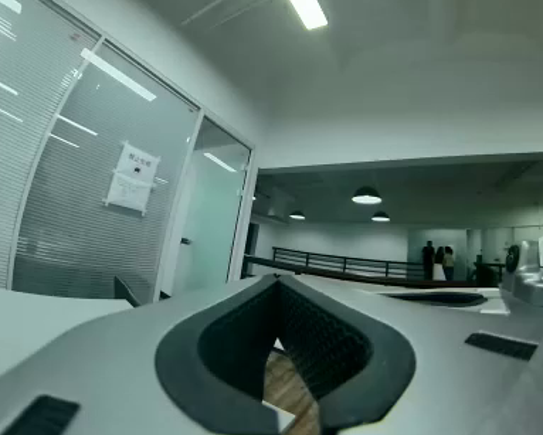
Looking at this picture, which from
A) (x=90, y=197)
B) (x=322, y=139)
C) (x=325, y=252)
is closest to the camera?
(x=90, y=197)

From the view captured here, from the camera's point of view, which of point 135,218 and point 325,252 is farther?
point 325,252

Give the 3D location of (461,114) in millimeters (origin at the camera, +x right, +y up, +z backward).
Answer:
(2007, 987, -1617)

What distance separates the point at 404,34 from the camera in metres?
1.75

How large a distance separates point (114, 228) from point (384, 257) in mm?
7871

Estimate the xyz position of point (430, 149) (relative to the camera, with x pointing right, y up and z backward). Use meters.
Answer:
(1.626, 0.632, -1.807)

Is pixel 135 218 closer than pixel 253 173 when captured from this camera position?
Yes

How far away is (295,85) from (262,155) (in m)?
1.20

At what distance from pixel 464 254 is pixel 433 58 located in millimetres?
7449

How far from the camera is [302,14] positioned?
3.918 ft

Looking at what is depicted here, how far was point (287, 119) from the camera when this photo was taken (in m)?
2.82

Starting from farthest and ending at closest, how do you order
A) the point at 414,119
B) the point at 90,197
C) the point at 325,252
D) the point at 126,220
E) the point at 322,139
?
the point at 325,252 > the point at 322,139 > the point at 414,119 > the point at 126,220 > the point at 90,197

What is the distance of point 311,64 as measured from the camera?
252.8 cm

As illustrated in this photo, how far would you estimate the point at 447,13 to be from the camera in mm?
1280

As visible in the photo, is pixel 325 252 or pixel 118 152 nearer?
pixel 118 152

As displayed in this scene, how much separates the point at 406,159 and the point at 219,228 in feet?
7.79

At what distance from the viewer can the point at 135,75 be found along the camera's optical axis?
1340mm

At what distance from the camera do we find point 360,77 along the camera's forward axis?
7.445 feet

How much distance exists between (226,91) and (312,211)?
624.5cm

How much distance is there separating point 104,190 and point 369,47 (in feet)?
10.91

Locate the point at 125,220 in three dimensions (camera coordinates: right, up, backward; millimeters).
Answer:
(-1138, -60, -1516)

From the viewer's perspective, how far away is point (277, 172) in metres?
2.92

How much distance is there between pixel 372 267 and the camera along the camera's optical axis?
7373 mm
